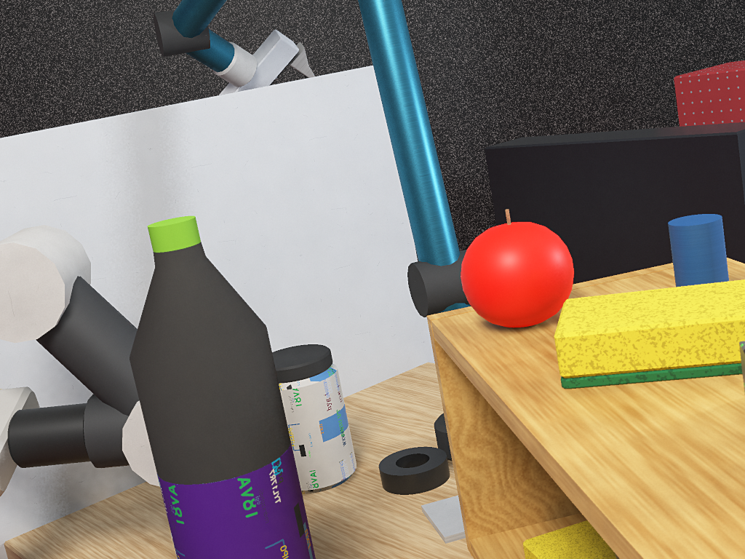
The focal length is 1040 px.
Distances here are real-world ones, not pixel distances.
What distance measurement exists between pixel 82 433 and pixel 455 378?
0.300 meters

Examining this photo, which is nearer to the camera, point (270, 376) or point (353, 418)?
point (270, 376)

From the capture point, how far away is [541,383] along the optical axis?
23.17 inches

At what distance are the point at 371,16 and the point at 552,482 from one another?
17.62 inches

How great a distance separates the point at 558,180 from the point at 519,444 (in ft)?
4.687

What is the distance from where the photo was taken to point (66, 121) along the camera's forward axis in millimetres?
3265

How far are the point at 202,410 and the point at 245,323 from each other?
59 millimetres

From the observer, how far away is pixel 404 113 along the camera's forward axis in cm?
95.2

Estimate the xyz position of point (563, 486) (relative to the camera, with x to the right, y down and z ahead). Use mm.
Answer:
(88, 95, 479)

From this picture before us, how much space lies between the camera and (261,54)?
1.319m

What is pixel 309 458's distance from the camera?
96.7 cm

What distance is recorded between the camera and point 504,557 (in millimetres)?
767

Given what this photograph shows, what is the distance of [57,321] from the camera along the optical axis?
31.56 inches

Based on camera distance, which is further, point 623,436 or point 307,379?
point 307,379

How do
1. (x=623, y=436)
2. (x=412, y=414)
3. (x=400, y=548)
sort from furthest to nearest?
(x=412, y=414) → (x=400, y=548) → (x=623, y=436)

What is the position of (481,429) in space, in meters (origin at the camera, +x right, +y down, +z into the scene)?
(0.083, 0.114, 0.788)

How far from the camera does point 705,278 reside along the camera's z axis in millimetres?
653
